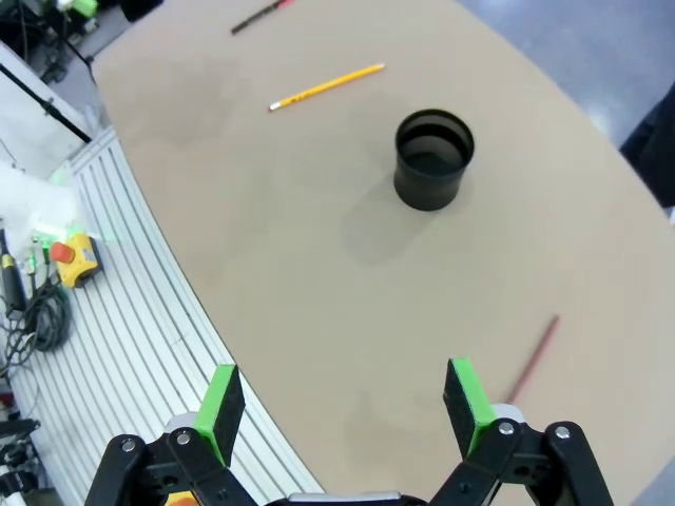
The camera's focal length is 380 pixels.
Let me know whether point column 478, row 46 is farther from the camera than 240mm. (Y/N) Y
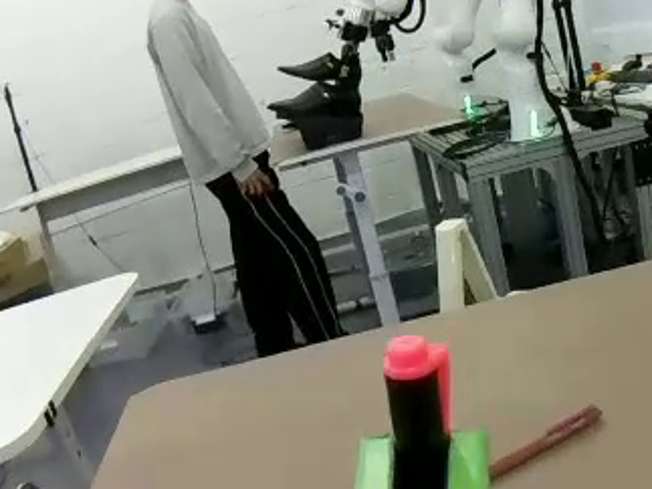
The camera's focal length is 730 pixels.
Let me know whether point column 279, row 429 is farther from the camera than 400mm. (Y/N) Y
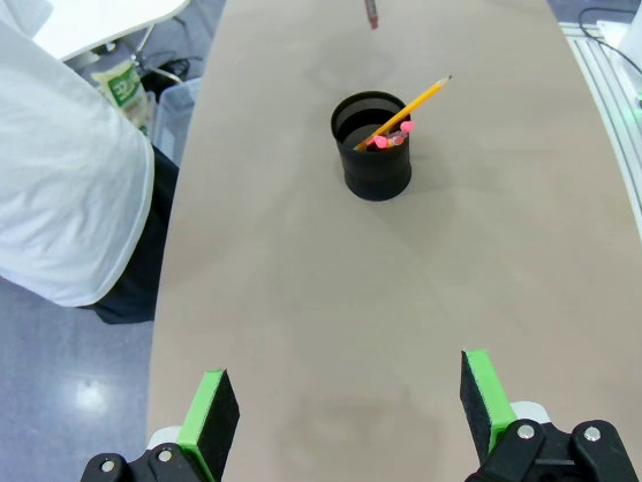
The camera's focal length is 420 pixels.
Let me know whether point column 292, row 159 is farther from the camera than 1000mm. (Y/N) N
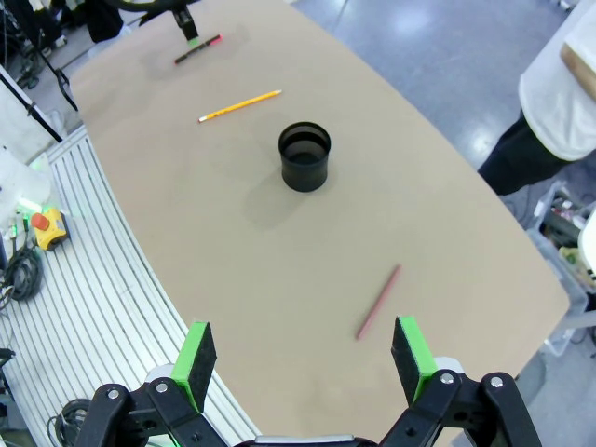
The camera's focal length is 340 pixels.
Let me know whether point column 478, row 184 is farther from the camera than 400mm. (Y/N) Y
